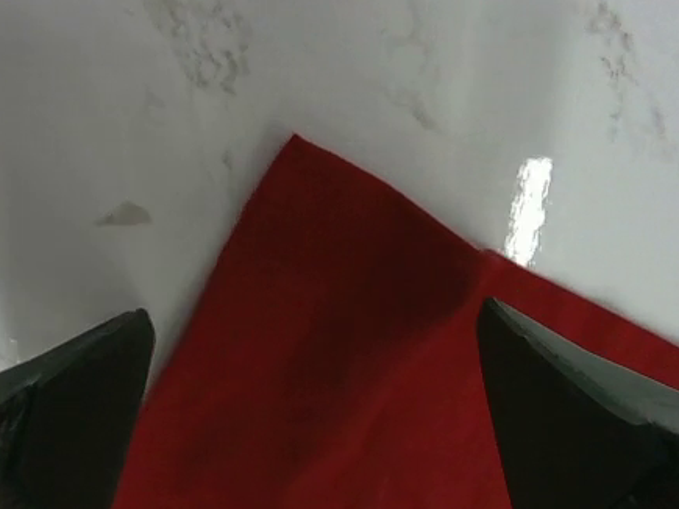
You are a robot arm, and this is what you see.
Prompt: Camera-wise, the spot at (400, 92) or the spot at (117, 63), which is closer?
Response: the spot at (117, 63)

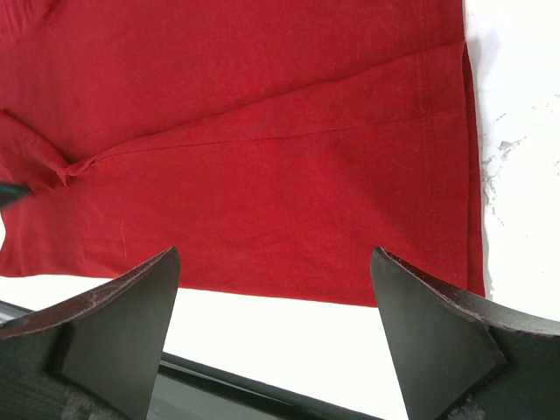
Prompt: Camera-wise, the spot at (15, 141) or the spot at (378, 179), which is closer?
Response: the spot at (378, 179)

